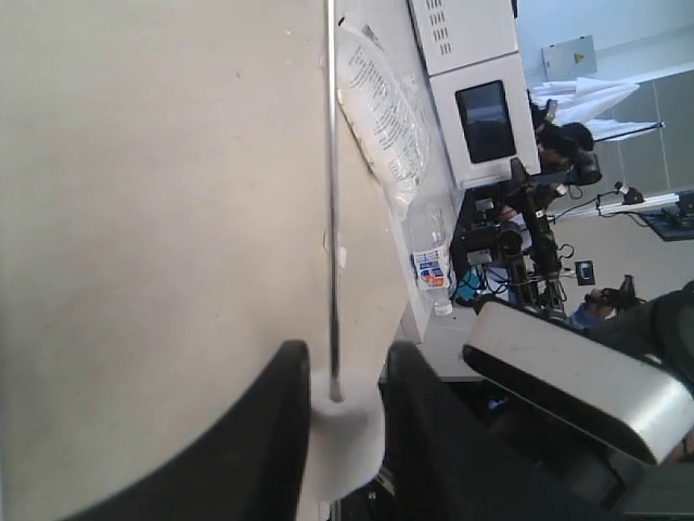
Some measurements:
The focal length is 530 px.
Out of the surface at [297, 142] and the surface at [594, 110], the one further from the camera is the surface at [594, 110].
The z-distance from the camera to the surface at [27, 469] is 23 centimetres.
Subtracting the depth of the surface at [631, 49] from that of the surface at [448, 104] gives -363 centimetres.
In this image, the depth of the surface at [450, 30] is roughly 142 centimetres.
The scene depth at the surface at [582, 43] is 526 centimetres.
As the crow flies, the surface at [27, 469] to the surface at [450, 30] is 141 centimetres.
